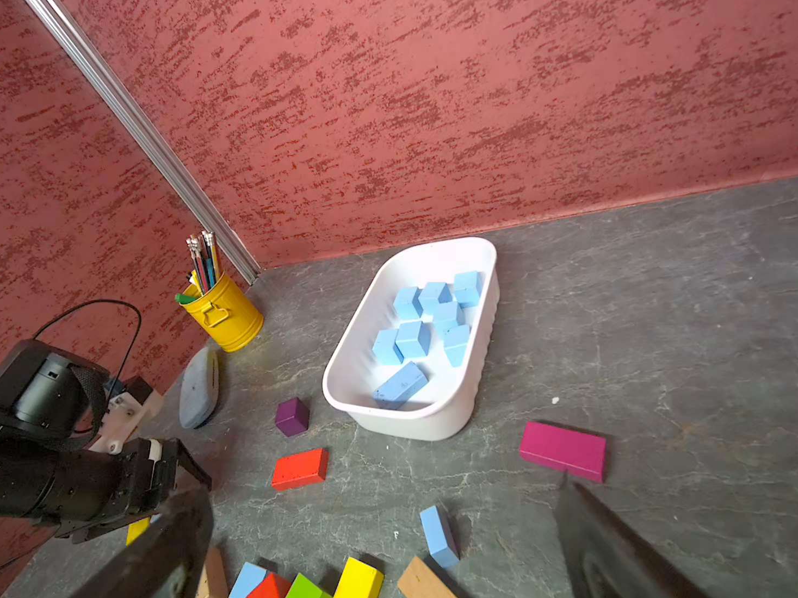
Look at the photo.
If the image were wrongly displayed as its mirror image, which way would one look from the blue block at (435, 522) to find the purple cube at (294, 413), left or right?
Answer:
Right
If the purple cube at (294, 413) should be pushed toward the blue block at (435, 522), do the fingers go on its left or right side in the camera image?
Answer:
Left
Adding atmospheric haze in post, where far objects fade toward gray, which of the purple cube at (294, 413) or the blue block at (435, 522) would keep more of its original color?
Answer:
The blue block
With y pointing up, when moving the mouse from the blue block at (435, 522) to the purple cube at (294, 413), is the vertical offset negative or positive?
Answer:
Positive
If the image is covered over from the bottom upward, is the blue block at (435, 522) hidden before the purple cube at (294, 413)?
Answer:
Yes
